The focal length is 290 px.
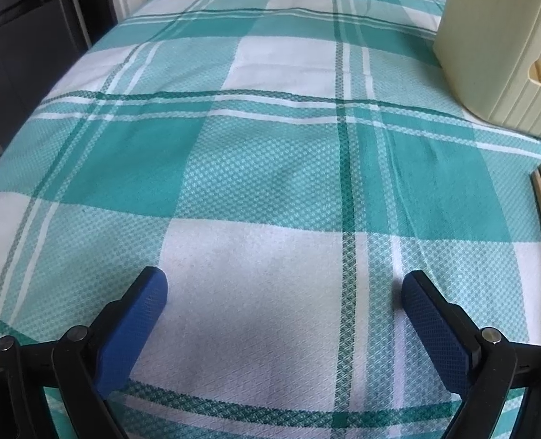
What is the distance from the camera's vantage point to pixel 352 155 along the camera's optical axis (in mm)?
149

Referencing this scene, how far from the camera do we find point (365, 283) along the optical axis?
0.114m

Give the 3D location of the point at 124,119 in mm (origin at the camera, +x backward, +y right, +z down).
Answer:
(-168, -97, -63)

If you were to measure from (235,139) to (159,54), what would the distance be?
13.5 cm

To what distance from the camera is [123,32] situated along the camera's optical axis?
0.251 metres

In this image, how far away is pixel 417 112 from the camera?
168mm

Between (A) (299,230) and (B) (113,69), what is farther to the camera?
(B) (113,69)

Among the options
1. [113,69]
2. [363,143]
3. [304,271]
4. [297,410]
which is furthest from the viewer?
[113,69]

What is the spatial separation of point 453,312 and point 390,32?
0.280 metres

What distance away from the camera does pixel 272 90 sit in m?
0.178

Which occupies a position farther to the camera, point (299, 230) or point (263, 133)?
point (263, 133)

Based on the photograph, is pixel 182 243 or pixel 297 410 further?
pixel 182 243

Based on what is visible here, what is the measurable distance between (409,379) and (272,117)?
0.151m

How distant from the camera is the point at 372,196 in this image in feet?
0.441

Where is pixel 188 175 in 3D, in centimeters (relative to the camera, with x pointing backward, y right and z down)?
(-14.3, -4.1, -2.2)

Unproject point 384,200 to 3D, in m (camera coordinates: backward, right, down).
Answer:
(-0.134, 0.055, -0.008)

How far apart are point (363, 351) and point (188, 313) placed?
6.8 cm

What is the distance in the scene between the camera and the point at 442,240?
0.122 m

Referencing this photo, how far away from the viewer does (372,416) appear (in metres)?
0.086

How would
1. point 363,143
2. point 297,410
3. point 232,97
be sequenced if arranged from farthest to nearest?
point 232,97
point 363,143
point 297,410

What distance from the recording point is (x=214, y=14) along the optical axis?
0.846 ft

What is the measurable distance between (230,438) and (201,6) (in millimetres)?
387

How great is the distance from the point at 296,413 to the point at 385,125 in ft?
0.517
